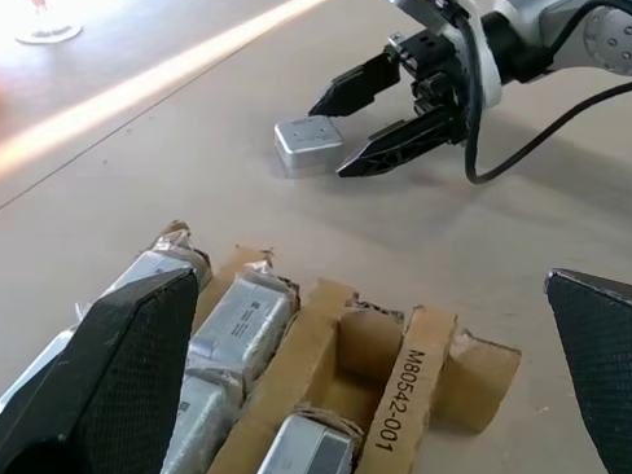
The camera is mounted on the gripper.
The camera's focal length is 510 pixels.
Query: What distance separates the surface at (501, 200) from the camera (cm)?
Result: Roughly 31.5 centimeters.
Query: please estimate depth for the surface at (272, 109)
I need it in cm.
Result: The depth is 39.5 centimeters.
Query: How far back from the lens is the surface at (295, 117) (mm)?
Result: Roughly 386 millimeters from the viewpoint.
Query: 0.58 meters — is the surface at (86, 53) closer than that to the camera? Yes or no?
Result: yes
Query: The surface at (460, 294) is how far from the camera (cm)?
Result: 25.6 centimeters, roughly.
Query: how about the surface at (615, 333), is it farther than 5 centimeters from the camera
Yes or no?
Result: yes
